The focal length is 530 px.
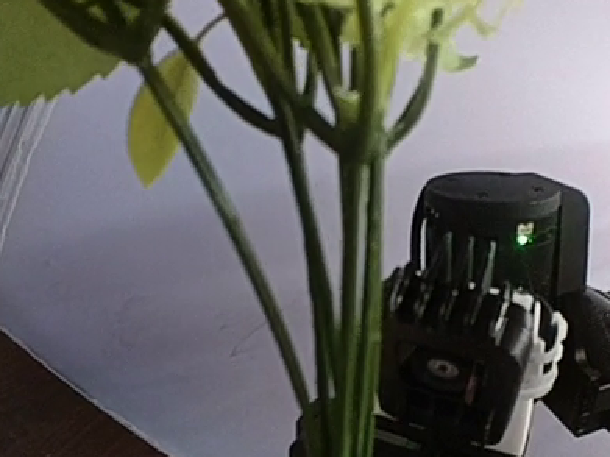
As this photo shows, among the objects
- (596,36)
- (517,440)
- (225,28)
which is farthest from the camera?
(225,28)

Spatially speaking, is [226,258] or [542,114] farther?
[226,258]

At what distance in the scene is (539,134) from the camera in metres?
0.52

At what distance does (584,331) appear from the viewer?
21.9 centimetres

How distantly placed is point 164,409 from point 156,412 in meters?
0.01

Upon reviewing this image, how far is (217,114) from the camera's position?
1.922ft

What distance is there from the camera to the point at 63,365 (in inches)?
25.22

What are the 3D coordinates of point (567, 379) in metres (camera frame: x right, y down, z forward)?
(0.125, 0.070, 0.222)

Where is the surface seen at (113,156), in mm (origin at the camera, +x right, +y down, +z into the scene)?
(-235, -91, 614)

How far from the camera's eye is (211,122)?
58.7 cm

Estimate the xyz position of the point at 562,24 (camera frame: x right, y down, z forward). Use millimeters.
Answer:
(279, -231, 504)

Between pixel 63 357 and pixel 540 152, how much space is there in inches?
25.19

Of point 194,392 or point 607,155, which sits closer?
point 607,155

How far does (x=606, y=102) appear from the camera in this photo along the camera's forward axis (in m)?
0.50

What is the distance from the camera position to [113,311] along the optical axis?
24.47 inches

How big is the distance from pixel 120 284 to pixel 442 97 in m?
0.43

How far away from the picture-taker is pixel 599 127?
50.1 centimetres

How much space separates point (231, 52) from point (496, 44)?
29.4 cm

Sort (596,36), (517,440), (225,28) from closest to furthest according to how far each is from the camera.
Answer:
(517,440), (596,36), (225,28)

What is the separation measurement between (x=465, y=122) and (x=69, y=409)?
1.764 ft

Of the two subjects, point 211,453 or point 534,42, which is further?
point 211,453

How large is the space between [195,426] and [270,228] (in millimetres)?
262

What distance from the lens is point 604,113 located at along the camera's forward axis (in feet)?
1.64
